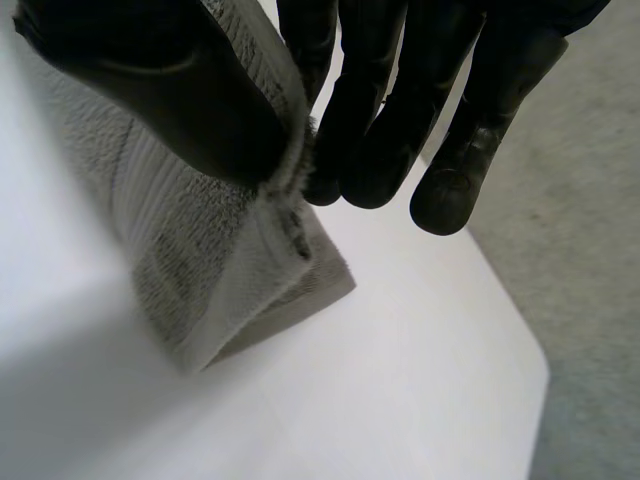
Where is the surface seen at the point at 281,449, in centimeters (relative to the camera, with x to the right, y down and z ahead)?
(-2.4, 14.7, 27.0)

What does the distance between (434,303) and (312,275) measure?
20.2cm

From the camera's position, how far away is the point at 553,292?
654mm

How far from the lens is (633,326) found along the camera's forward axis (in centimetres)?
59.8

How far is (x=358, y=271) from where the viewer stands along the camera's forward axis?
1.374 feet

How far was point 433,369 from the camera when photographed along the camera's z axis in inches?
16.75

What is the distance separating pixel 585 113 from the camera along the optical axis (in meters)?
0.570

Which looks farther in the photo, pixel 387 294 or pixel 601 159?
pixel 601 159

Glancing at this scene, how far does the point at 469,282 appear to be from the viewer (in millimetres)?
597

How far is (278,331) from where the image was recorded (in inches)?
12.34

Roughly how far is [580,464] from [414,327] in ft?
1.765

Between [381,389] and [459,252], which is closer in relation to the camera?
[381,389]

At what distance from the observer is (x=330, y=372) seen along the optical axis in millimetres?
328

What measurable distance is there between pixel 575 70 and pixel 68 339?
688 millimetres

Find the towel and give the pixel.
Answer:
[200, 249]

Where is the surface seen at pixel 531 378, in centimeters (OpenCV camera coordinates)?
(32.9, 21.7, 59.7)

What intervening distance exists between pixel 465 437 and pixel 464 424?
0.51 inches

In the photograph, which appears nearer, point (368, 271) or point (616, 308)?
point (368, 271)
